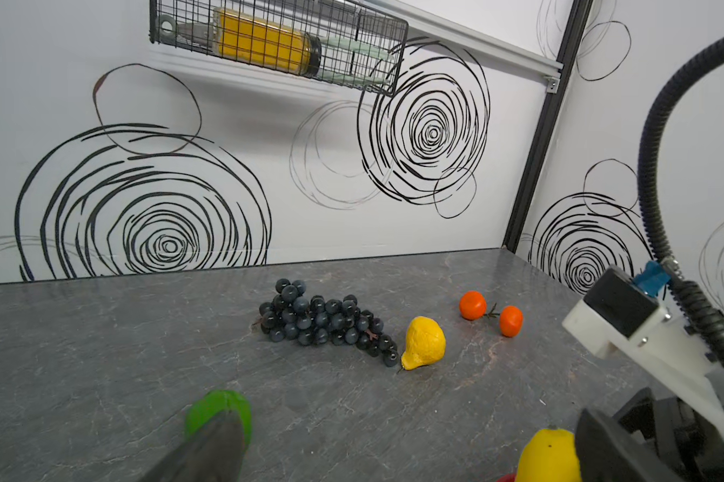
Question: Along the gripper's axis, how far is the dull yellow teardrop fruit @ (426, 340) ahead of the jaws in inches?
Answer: Only counting the approach direction, the dull yellow teardrop fruit @ (426, 340) is forward of the fingertip plane by 10.8 inches.

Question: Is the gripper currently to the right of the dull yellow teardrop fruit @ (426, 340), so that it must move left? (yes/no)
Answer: No

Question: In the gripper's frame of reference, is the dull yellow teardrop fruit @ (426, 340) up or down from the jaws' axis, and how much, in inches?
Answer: For the arm to point straight at the dull yellow teardrop fruit @ (426, 340), its up/down shift in the gripper's own frame is 9.3 inches down.

